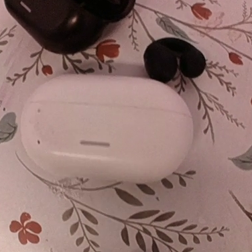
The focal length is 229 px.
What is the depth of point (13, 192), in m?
0.096
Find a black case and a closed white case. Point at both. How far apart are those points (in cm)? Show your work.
Black case: pixel (59, 22), depth ≈ 7.6 cm
Closed white case: pixel (106, 127), depth ≈ 7.5 cm
Difference in the image plane ≈ 4.8 cm
Depth difference = 7.6 - 7.5 = 0.1 cm
Distance = sqrt(difference in the image plane^2 + depth difference^2) = sqrt(4.8^2 + 0.1^2) = 4.8 cm
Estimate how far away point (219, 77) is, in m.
0.099
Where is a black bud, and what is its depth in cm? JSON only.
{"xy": [174, 59], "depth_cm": 8.8}
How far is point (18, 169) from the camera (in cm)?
9.6
